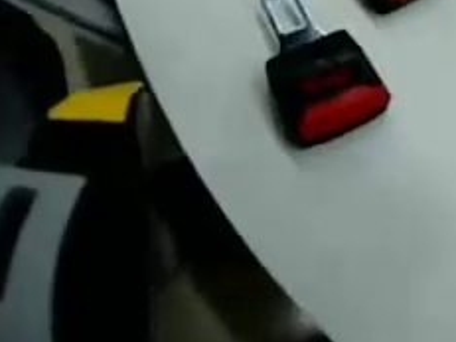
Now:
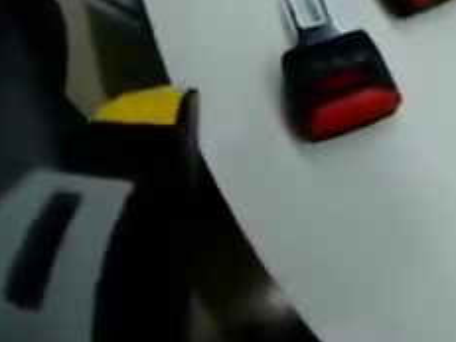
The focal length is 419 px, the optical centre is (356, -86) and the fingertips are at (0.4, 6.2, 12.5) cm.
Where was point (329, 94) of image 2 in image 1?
[316, 97]
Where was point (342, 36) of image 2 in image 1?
[324, 38]
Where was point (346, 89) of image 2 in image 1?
[333, 91]
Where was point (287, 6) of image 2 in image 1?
[265, 14]
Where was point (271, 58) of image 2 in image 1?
[254, 66]
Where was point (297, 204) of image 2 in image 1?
[296, 212]
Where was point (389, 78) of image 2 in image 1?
[376, 75]
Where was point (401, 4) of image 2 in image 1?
[380, 2]
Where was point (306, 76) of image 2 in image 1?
[292, 81]
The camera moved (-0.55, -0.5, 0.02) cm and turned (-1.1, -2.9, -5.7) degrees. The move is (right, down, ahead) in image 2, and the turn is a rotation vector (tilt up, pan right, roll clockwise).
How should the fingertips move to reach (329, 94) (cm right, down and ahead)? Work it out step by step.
In image 1: (316, 97)
Lens distortion: large, but it mostly cancels out here
Corrected for the turn = (316, 97) rotated by (1.1, 2.9, 5.7) degrees = (320, 83)
Disparity in y = 83 - 94 = -11 px
Pixels from centre = 83 - (-86) = 169 px
Depth = (focal length · move down - pixels from centre · move ahead) / disparity = (419 · (-0.5) - 169 · 0.02) / (-11) = (-209.5 - 3.38) / (-11) = -212.88 / (-11) = 19.4 cm
Right of the camera ≈ -1.3 cm
Down from the camera ≈ 8.9 cm
From the fingertips = (right, down, depth) - fingertips = (-1.3, 8.9, 19.4) - (0.4, 6.2, 12.5) = (-1.7, 2.7, 6.9) cm
Would closing now pinch that exact spot? no
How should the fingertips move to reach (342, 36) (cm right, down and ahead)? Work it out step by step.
In image 1: (324, 38)
Lens distortion: small
Corrected for the turn = (324, 38) rotated by (1.1, 2.9, 5.7) degrees = (334, 26)
Disparity in y = 26 - 36 = -10 px
Pixels from centre = 26 - (-86) = 112 px
Depth = (focal length · move down - pixels from centre · move ahead) / disparity = (419 · (-0.5) - 112 · 0.02) / (-10) = (-209.5 - 2.24) / (-10) = -211.74 / (-10) = 21.2 cm
Right of the camera ≈ -0.7 cm
Down from the camera ≈ 6.4 cm
From the fingertips = (right, down, depth) - fingertips = (-0.7, 6.4, 21.2) - (0.4, 6.2, 12.5) = (-1.1, 0.2, 8.7) cm
Would closing now pinch that exact spot? no
